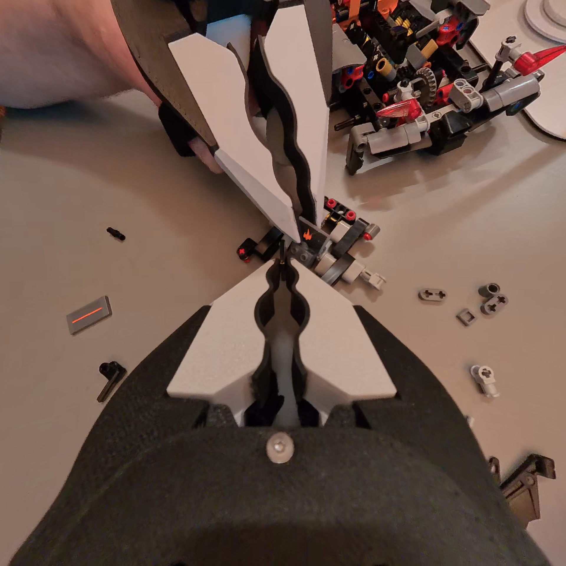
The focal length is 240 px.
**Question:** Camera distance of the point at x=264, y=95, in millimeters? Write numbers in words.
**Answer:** one hundred thirty-two millimetres

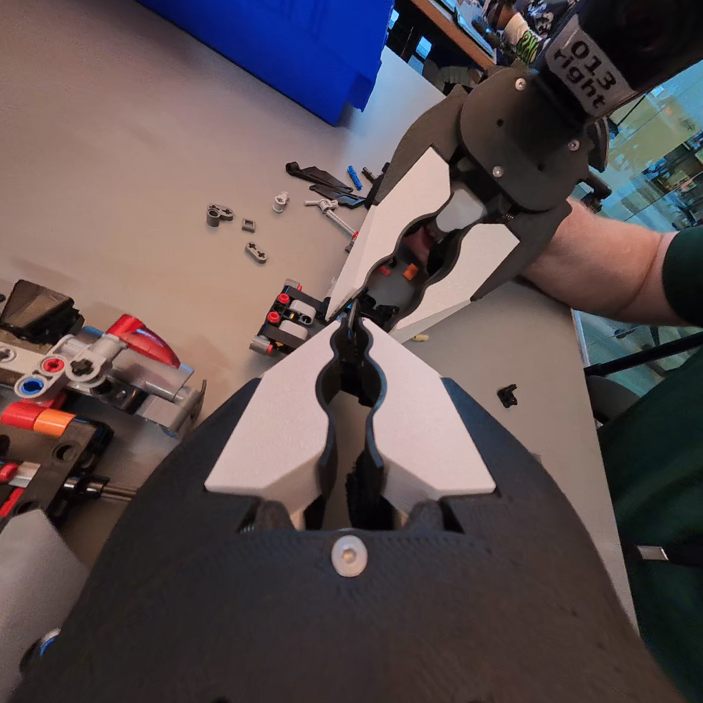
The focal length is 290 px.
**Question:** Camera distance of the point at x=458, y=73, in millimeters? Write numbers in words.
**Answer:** one thousand three hundred fifty-three millimetres

